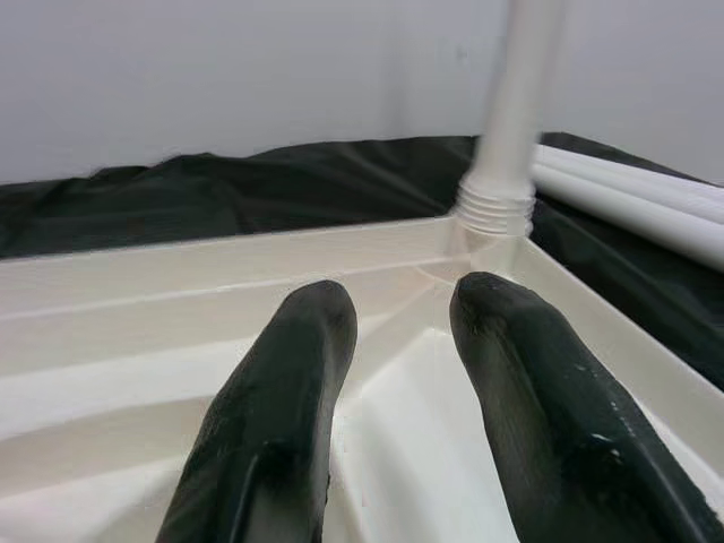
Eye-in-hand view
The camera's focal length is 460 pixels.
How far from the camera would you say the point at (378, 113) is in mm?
530mm

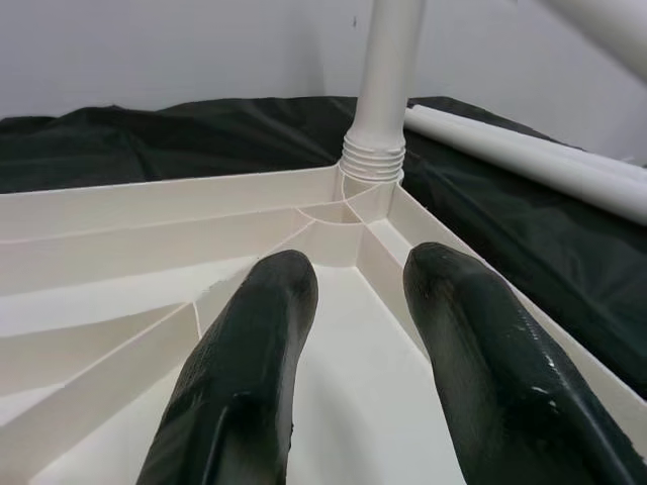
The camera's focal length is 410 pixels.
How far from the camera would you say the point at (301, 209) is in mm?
276mm

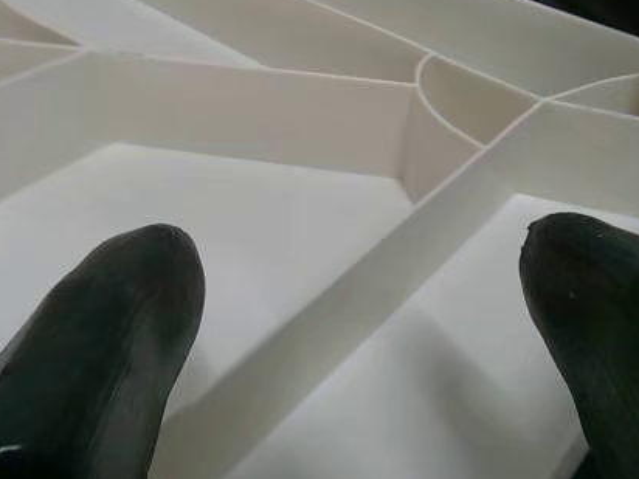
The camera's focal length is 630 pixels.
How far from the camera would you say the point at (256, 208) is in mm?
177mm

